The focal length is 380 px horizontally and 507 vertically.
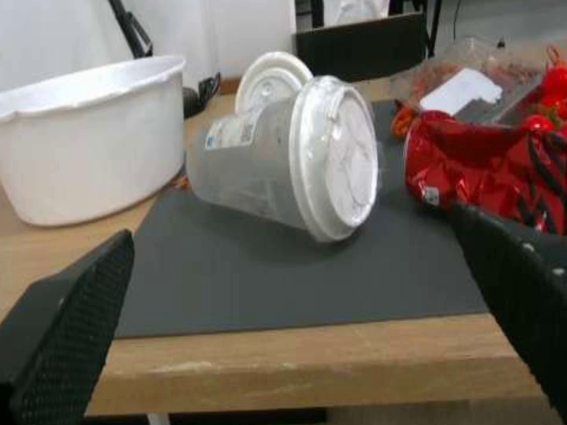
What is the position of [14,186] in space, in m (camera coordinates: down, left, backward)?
(-0.018, 0.249, -0.334)

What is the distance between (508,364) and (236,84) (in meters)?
0.63

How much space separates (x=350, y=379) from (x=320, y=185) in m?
0.09

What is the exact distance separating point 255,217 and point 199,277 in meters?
0.07

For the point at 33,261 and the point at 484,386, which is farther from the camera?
the point at 33,261

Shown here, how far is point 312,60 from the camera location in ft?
2.20

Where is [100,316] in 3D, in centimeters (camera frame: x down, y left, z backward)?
(2.0, 4.7, -9.6)

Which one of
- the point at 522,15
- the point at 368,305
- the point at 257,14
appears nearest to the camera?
the point at 368,305

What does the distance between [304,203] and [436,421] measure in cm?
104.5

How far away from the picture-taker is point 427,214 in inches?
11.54

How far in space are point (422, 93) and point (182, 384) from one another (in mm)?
333

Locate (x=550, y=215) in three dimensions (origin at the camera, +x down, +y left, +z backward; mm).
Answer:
(1, -144, -216)

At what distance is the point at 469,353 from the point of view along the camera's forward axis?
0.611 feet

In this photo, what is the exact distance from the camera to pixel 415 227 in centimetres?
28.1

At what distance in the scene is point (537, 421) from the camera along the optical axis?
107.5cm

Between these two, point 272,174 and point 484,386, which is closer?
point 484,386

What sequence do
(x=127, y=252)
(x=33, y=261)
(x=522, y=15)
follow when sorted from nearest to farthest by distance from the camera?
(x=127, y=252) < (x=33, y=261) < (x=522, y=15)

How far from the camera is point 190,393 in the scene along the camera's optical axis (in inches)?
7.80

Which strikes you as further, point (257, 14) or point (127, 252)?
point (257, 14)

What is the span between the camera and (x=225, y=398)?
0.20m

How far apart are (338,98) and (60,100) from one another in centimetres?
39.2

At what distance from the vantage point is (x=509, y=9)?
101.41 inches

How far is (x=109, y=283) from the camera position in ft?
0.33
